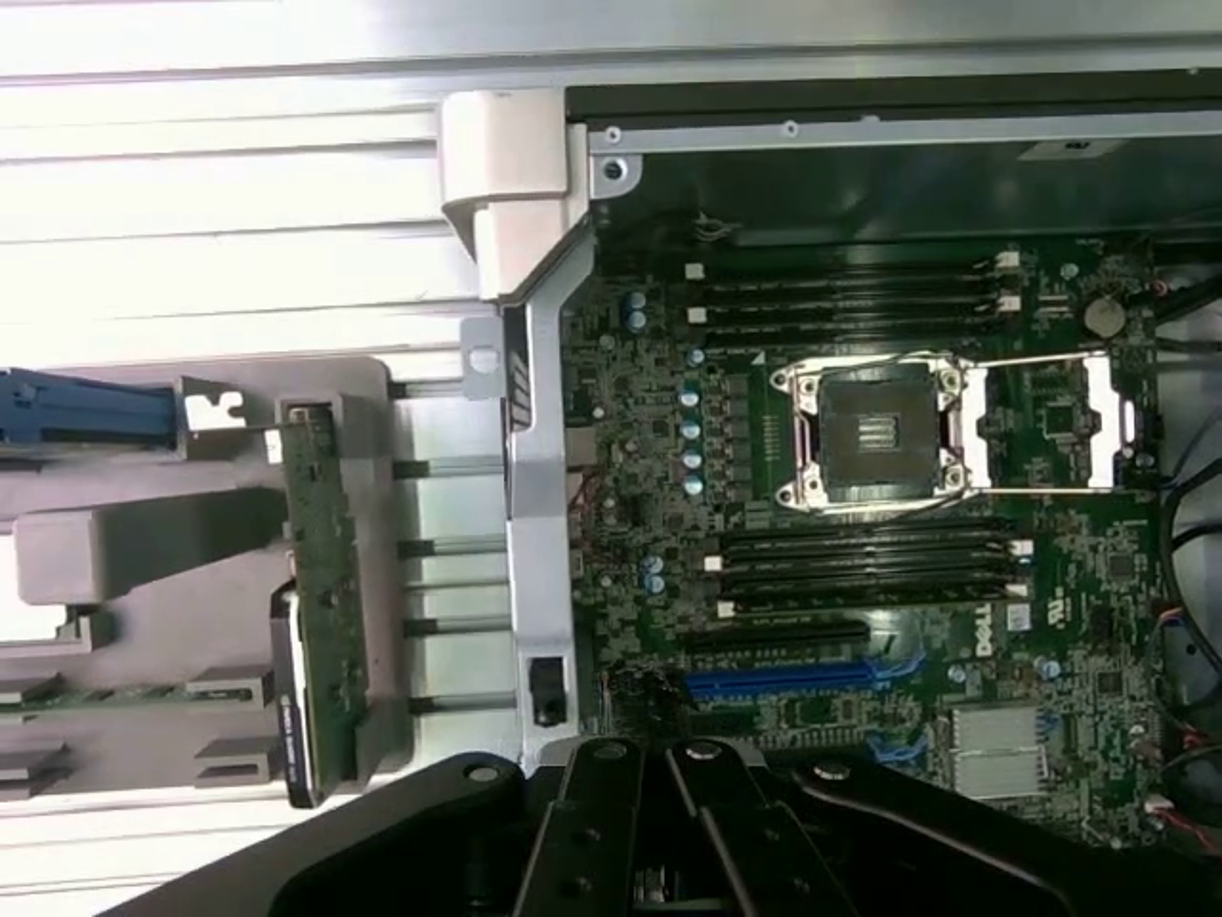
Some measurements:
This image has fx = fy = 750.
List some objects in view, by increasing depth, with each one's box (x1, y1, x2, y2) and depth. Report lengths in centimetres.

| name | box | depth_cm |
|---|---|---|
| gray plastic block | [13, 487, 286, 604] | 22.9 |
| blue plastic part | [0, 369, 178, 447] | 25.0 |
| gray plastic block | [185, 665, 273, 709] | 34.7 |
| gray plastic block | [195, 736, 281, 789] | 35.0 |
| gray plastic block | [0, 608, 115, 663] | 35.6 |
| green computer motherboard | [563, 241, 1161, 846] | 35.8 |
| blue plastic part | [685, 653, 924, 701] | 36.3 |
| blue plastic part | [867, 734, 928, 764] | 36.3 |

